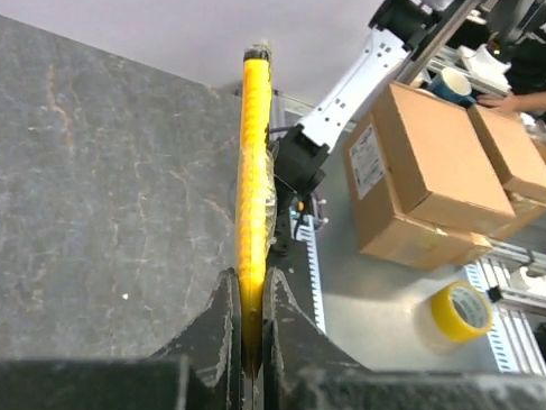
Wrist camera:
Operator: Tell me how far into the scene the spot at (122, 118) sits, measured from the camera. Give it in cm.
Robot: 70.8 centimetres
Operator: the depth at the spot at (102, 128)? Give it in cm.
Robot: 67.6 centimetres
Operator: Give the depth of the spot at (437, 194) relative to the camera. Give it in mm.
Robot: 659 millimetres
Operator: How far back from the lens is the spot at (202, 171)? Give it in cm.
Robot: 71.7 centimetres
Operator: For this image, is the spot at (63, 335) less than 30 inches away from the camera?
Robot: yes
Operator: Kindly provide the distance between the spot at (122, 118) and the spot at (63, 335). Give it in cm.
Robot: 36.7 centimetres
